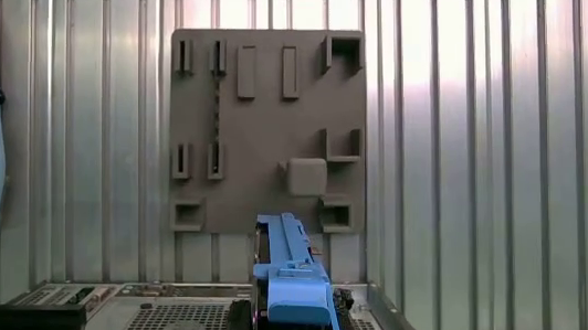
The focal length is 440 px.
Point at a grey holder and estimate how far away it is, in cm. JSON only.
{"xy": [268, 104], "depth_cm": 46.0}
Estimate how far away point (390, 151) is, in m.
0.47
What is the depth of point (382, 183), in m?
0.47
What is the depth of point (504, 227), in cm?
46.9
